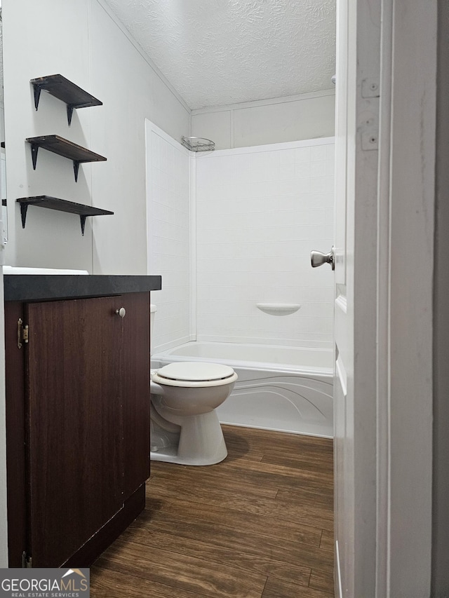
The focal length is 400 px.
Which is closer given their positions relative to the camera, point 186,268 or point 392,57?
point 392,57

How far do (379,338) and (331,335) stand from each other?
9.13 feet

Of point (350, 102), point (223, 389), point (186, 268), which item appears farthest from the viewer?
point (186, 268)

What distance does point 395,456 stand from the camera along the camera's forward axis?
41cm

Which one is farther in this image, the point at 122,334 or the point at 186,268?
the point at 186,268

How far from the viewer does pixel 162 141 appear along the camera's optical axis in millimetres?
2939

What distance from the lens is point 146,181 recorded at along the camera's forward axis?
8.98ft

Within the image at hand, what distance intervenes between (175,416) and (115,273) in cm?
93

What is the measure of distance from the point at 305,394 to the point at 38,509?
175 cm

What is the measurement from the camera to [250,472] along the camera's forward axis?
1.97 meters

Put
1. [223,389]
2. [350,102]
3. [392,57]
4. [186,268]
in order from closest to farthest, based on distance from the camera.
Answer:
[392,57]
[350,102]
[223,389]
[186,268]

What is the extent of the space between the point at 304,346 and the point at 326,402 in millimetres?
839

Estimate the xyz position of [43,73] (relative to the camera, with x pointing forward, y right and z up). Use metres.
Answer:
(1.78, -0.81, 1.01)

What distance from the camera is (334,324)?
1048 mm

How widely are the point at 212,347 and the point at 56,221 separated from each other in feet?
6.01

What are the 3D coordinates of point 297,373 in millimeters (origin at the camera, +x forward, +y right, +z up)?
(2449, 448, -459)

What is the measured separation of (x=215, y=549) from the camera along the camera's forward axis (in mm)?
1393

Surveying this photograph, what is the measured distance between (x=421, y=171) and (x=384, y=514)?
0.36 meters

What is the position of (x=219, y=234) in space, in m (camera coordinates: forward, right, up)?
(3.44, -0.04, 0.56)

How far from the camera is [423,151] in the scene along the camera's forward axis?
0.39m

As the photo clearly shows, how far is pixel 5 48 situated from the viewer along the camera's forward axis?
1.58 metres

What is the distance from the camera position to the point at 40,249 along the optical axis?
5.91ft

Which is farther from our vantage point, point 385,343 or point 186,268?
point 186,268
